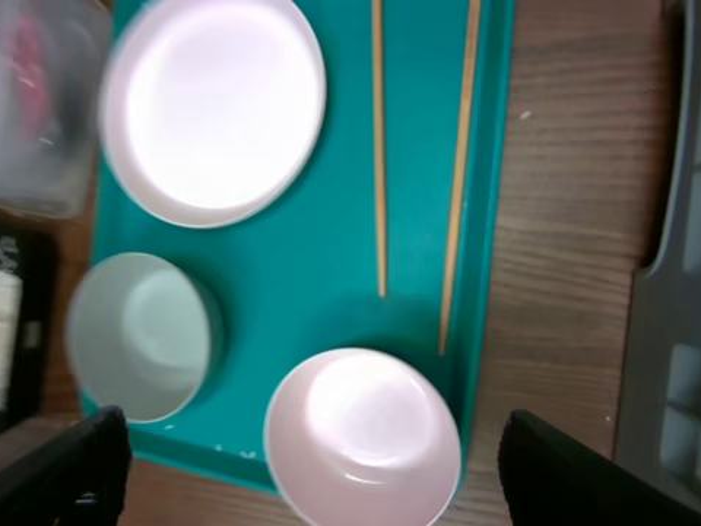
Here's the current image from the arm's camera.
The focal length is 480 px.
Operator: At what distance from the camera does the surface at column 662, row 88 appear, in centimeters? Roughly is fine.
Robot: 29 cm
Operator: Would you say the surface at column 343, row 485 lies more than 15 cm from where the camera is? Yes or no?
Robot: yes
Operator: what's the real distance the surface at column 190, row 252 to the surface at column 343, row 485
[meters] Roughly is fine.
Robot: 0.20 m
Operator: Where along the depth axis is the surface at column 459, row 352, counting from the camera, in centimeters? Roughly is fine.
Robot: 31 cm
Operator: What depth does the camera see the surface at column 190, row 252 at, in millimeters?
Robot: 364 mm
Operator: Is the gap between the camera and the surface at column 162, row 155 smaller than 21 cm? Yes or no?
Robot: no
